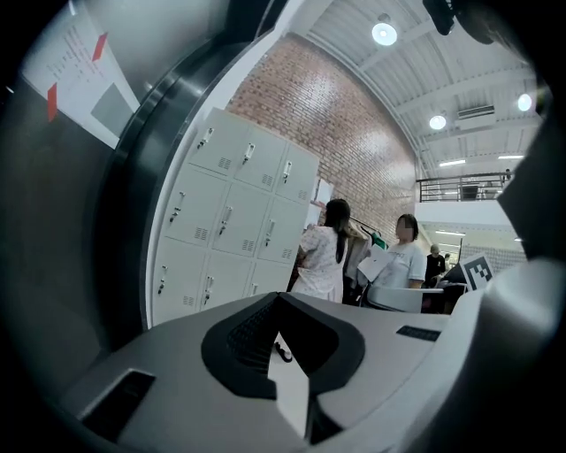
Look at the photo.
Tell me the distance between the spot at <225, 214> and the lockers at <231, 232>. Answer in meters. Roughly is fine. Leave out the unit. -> 0.11
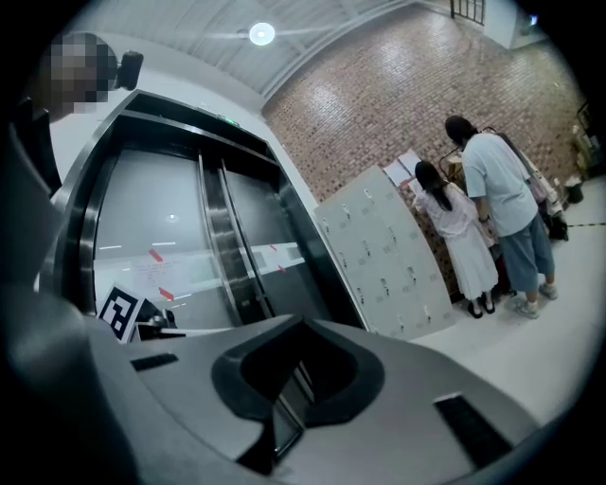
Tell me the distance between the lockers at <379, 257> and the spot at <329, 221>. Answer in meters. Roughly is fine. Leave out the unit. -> 0.69
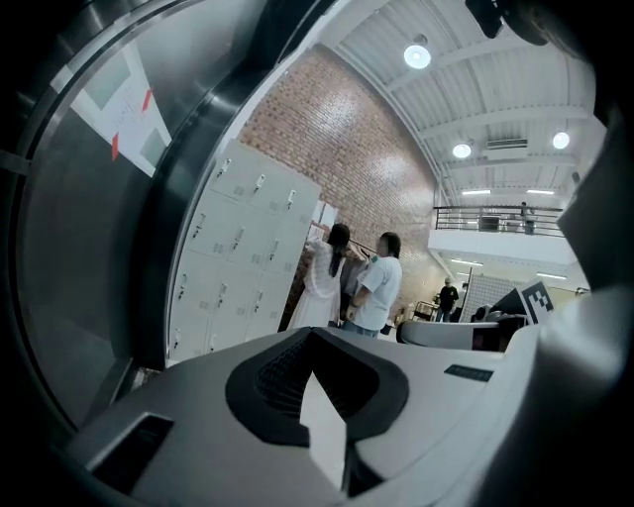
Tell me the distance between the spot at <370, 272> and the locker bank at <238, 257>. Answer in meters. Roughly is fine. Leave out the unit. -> 1.02
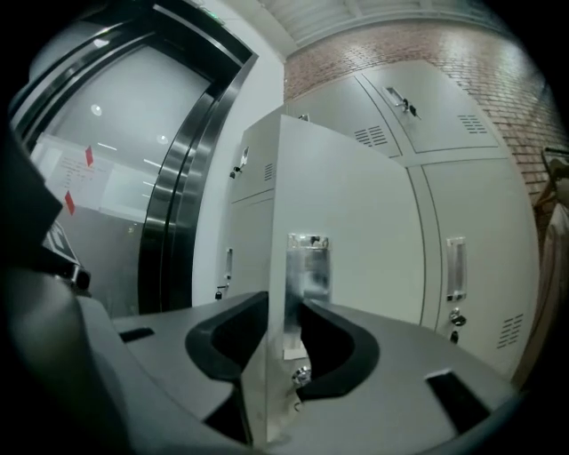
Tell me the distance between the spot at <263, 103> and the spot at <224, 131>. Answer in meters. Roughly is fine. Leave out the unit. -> 0.69
